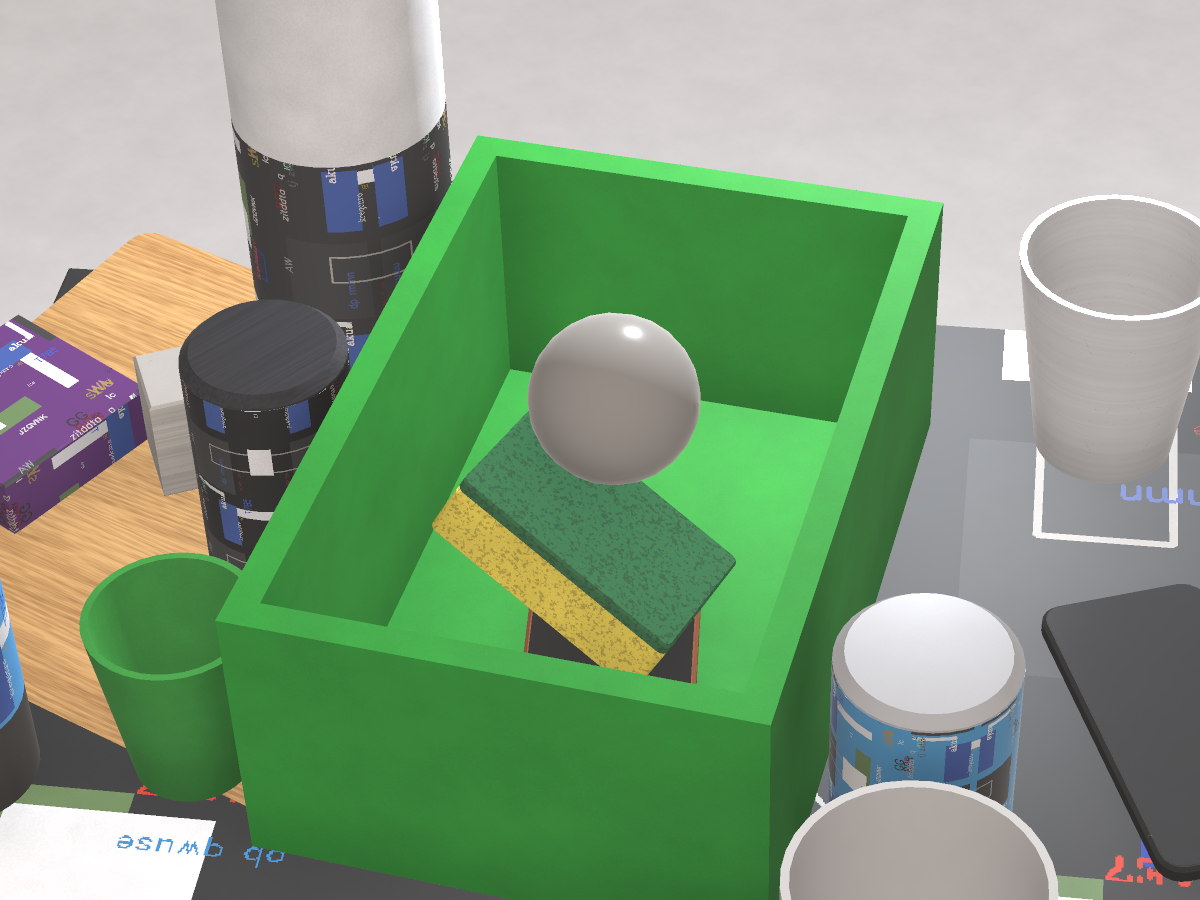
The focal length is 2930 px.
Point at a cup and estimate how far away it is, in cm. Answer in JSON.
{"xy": [1103, 360], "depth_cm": 118.7}
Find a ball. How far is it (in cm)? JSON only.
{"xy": [614, 399], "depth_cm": 109.8}
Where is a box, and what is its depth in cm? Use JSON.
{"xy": [57, 420], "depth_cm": 125.0}
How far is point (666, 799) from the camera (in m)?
1.02
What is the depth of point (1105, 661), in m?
1.15
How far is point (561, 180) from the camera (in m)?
1.23
